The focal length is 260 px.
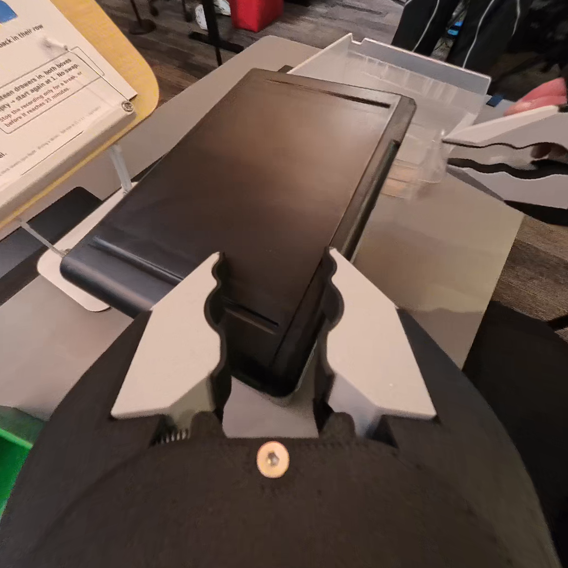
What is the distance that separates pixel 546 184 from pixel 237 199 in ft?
0.767

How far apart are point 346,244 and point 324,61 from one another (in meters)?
0.538

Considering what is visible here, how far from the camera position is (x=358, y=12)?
2.354m

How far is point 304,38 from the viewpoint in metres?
2.144

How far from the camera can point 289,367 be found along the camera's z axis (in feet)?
0.417

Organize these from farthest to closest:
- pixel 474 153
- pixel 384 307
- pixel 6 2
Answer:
pixel 474 153 > pixel 6 2 > pixel 384 307

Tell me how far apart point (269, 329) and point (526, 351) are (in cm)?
39.4

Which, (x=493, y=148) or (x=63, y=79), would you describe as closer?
(x=63, y=79)

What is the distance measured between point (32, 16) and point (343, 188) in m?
0.375

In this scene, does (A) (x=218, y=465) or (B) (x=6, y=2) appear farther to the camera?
(B) (x=6, y=2)

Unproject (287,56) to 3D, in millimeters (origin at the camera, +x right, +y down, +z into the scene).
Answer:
(8, -608, 683)

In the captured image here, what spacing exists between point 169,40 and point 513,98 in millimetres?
2672

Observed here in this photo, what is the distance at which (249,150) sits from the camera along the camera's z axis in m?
0.195

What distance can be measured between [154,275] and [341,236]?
4.46 inches

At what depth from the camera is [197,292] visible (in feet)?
0.322

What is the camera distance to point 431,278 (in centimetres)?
38.7

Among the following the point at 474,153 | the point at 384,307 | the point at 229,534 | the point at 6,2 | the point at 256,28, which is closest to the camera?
the point at 229,534

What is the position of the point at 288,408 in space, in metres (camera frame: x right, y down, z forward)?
(0.004, 0.148, 0.312)

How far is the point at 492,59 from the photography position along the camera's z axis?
114.2 cm

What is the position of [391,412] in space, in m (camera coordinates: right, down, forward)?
(0.025, 0.030, 0.062)

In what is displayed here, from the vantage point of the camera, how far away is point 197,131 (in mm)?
209

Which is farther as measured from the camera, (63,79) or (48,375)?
(48,375)

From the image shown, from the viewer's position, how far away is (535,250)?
1.202 m
